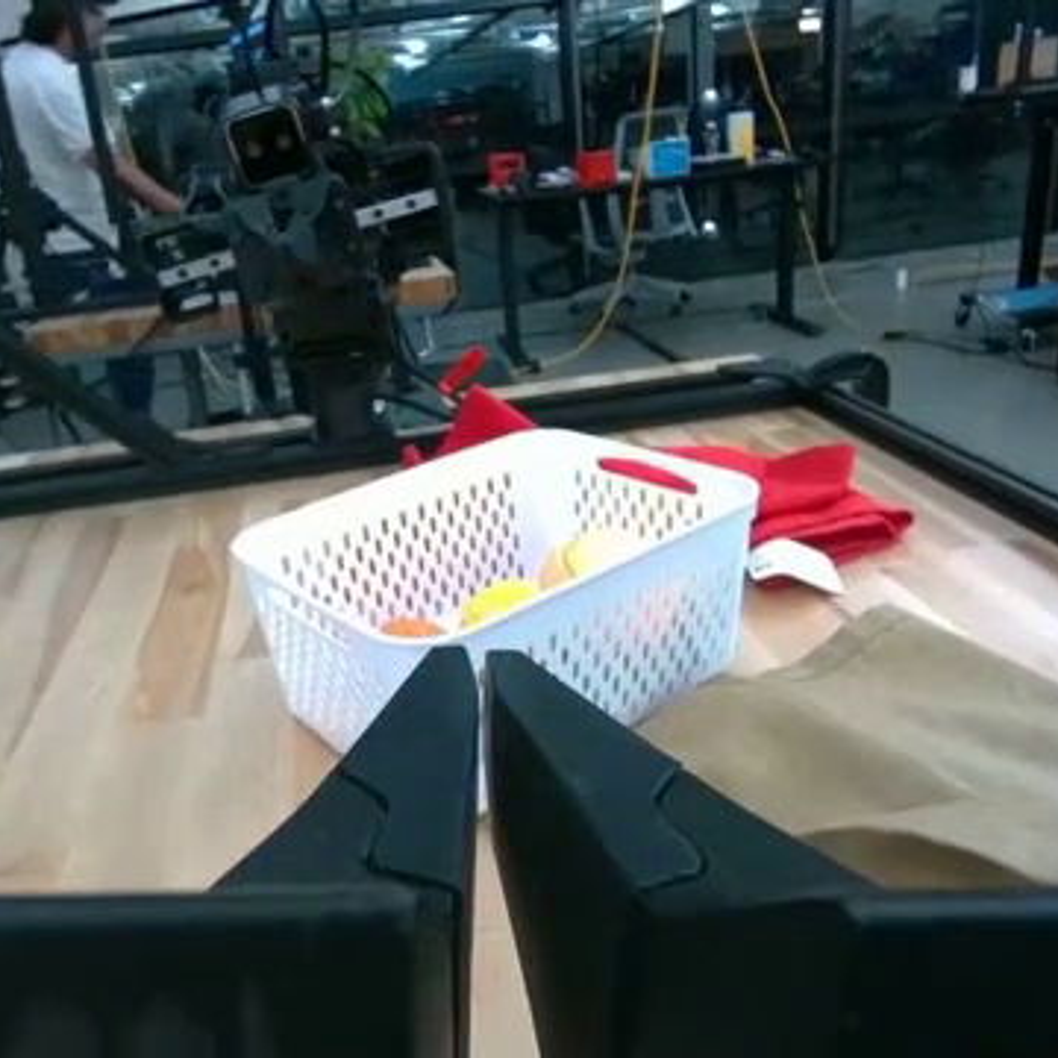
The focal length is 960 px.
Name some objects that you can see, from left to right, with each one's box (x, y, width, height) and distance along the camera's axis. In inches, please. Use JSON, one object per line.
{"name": "white plastic basket", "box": [232, 429, 526, 323], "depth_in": 17.7}
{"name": "red cloth", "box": [429, 388, 485, 176], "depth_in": 22.0}
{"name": "black desk", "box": [482, 156, 341, 214], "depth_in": 138.4}
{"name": "office chair", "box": [570, 106, 129, 208], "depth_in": 153.6}

